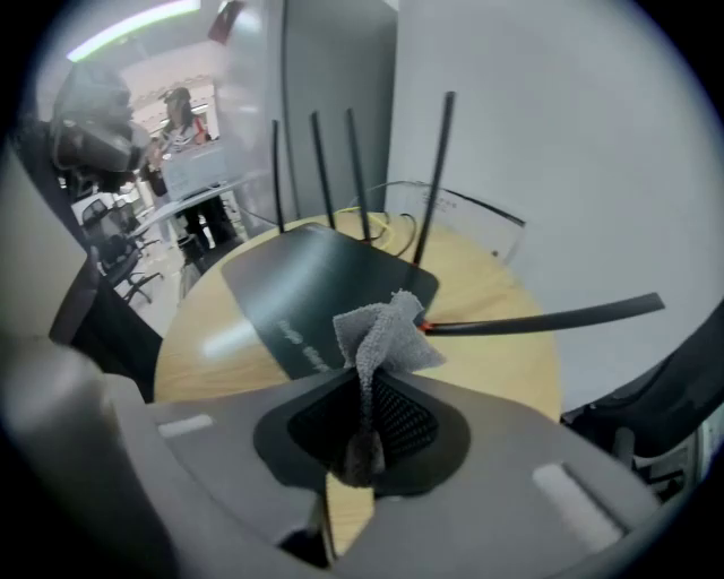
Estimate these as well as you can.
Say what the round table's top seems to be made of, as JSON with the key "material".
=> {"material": "wood or wood-look laminate"}
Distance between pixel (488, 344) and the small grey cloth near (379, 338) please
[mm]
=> 159
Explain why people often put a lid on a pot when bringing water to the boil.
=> A lid traps heat and steam, so the water boils sooner and uses less energy.
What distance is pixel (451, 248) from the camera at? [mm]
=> 326
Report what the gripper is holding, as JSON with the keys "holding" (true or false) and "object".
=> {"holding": true, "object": "small grey cloth"}
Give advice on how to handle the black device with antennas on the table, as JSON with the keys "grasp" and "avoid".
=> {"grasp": "hold the flat body by its edges", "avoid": "pulling or bending the antennas, or tugging any attached cables"}
